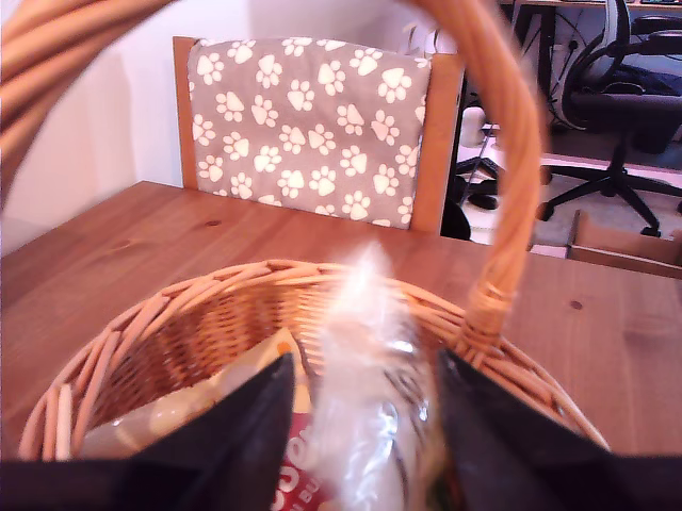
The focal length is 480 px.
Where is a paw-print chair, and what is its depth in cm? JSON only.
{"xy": [309, 129], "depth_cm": 52.1}
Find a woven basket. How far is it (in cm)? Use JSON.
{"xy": [192, 331], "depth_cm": 24.0}
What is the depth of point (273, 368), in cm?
11.9
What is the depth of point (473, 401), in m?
0.10
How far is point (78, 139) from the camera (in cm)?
53.3
